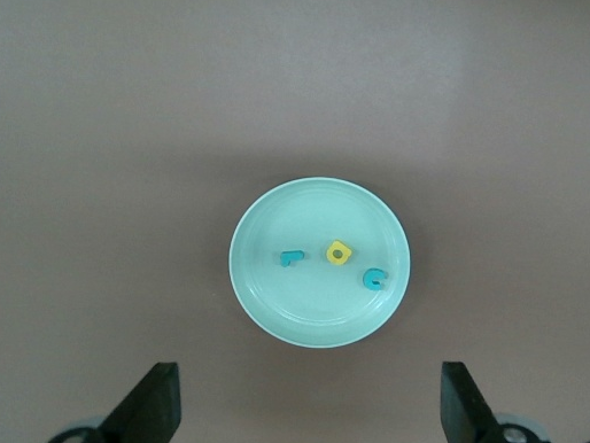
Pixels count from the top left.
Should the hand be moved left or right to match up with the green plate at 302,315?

Left!

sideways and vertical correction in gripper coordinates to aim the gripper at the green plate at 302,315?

Move 3.4 centimeters to the left and 9.9 centimeters down.

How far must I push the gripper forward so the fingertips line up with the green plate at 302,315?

Looks like 35.0 centimeters.

